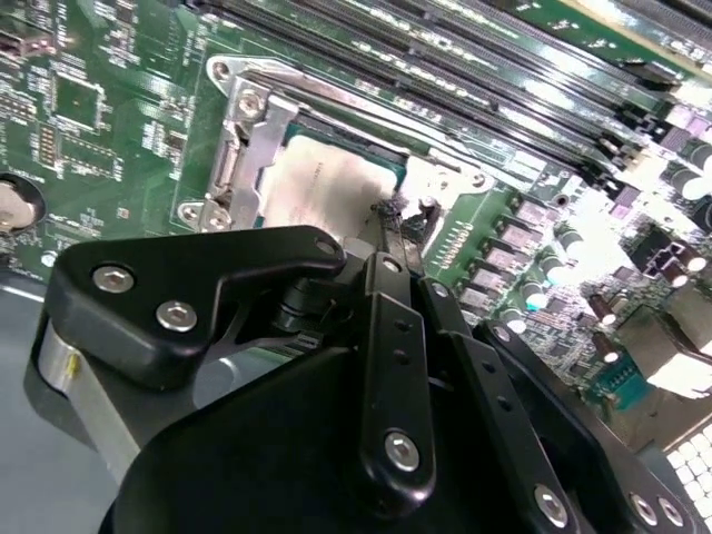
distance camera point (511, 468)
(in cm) 6.8
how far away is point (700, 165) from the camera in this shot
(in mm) 143
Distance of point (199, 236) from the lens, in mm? 92
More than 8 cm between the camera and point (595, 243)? Yes.
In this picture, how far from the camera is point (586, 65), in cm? 13.2
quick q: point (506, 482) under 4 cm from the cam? No.
